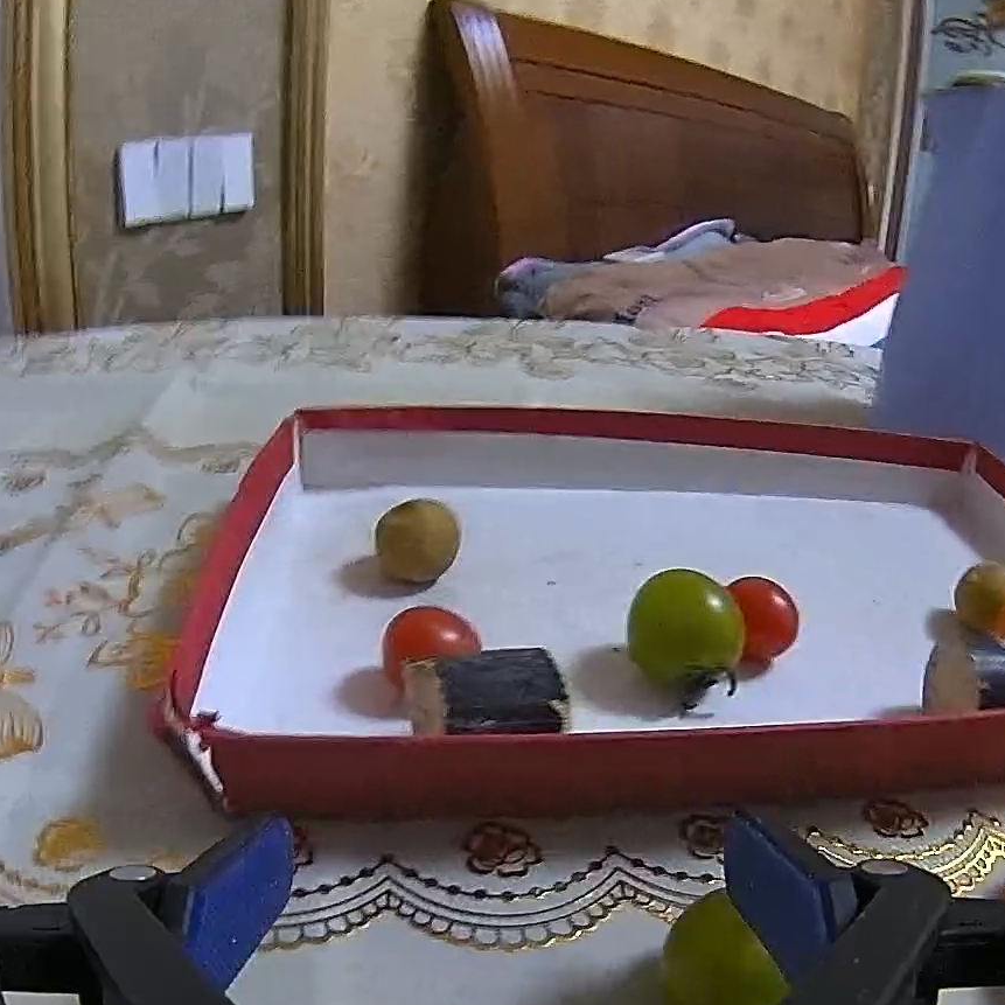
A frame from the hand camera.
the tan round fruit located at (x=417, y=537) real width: 2.8 cm
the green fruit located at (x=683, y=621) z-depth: 24.2 cm
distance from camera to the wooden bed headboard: 124.7 cm
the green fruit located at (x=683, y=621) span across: 3.7 cm
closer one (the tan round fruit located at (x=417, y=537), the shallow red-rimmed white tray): the tan round fruit
